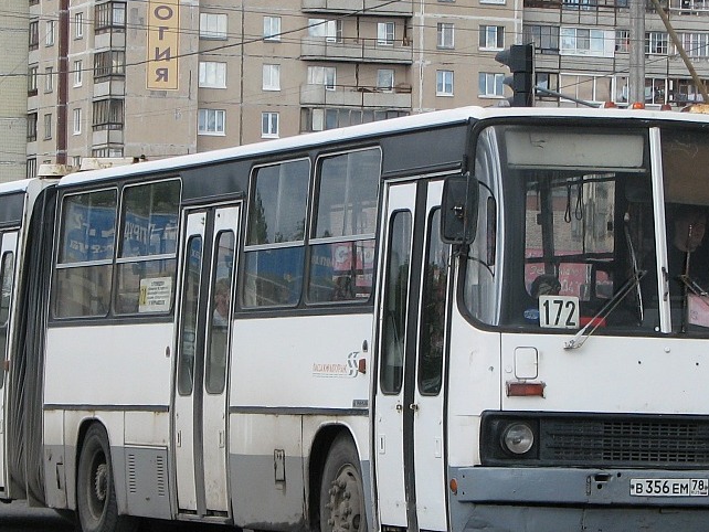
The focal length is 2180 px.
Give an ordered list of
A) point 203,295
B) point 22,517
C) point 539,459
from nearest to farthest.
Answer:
point 539,459, point 203,295, point 22,517

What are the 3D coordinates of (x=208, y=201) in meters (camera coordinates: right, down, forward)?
(-1.06, -0.47, 15.86)

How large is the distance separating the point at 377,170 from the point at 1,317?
614 centimetres

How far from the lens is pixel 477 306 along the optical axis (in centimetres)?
1244

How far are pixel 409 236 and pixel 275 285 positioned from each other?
1778 mm

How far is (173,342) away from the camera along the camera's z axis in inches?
629

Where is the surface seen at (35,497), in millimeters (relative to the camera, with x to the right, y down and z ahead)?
(-2653, 1927, 18160)

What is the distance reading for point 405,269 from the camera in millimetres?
13166

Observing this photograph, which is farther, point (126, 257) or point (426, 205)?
point (126, 257)

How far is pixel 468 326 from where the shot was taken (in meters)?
12.4

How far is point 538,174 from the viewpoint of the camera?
12557 millimetres

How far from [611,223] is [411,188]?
1353mm

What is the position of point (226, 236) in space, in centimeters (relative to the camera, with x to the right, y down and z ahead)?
(-91, -21, 1551)

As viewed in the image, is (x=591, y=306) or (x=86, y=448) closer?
(x=591, y=306)

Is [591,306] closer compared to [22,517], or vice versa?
[591,306]

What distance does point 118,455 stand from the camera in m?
16.7

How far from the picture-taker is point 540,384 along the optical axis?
40.2ft

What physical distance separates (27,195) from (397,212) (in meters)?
6.11

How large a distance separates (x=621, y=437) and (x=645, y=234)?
3.91 feet

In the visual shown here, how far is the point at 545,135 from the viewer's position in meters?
12.6

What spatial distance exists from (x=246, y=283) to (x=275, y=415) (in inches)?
43.1

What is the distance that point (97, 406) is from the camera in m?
17.1

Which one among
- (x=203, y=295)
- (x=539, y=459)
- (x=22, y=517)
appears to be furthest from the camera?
(x=22, y=517)
